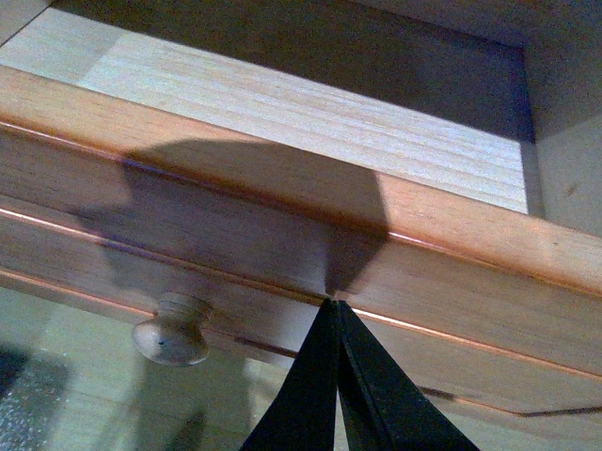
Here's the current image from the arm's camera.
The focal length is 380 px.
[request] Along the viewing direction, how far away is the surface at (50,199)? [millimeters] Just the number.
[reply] 85
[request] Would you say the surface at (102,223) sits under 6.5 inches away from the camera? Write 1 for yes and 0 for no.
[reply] 1
